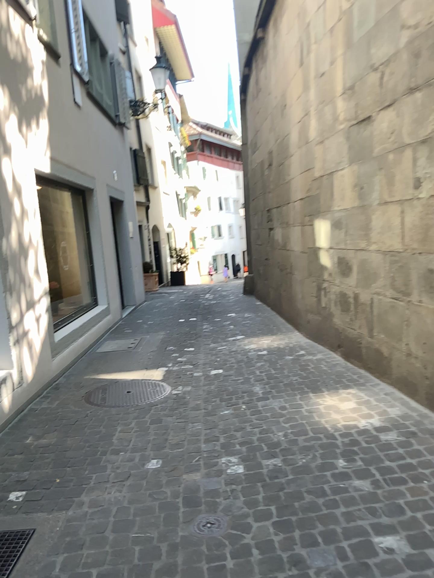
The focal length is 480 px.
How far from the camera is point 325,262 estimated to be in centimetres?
479

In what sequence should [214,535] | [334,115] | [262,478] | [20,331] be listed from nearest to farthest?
[214,535], [262,478], [20,331], [334,115]

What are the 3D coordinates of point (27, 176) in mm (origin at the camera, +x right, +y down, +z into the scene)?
(-1743, -1017, 4398)

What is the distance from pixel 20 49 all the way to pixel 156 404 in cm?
335

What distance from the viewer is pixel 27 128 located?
443cm

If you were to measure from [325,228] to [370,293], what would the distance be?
1112mm

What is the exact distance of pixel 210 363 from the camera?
4.89 metres

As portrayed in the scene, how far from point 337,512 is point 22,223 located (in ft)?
11.3

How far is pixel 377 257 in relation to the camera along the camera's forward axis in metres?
3.66

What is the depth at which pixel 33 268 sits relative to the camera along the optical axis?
427 cm

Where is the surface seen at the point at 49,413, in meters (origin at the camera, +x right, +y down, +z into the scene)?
(-1.30, 0.98, 3.72)

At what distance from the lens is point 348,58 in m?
4.00

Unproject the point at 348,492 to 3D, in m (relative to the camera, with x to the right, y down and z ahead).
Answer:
(0.62, 0.98, 2.29)

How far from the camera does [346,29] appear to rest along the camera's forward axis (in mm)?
4035

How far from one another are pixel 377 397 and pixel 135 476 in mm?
1782

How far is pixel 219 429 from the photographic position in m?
3.20

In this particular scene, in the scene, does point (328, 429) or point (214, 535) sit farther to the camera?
point (328, 429)

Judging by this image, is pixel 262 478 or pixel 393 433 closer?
pixel 262 478

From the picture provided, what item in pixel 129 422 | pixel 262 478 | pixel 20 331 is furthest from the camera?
pixel 20 331

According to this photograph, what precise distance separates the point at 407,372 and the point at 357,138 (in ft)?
6.15

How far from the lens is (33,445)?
3.18 meters

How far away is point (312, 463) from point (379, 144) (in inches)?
90.3
